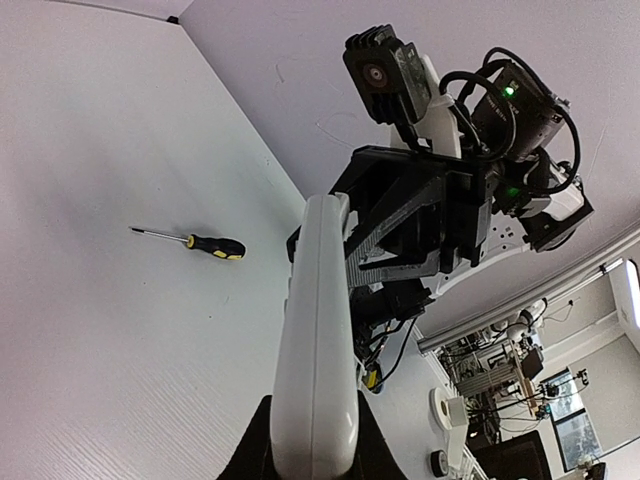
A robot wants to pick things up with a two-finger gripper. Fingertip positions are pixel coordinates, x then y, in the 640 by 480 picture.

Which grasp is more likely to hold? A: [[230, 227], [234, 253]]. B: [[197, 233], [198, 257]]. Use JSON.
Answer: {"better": "B", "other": "finger_hits_object"}

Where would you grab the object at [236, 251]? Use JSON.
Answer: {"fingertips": [[204, 266], [223, 233]]}

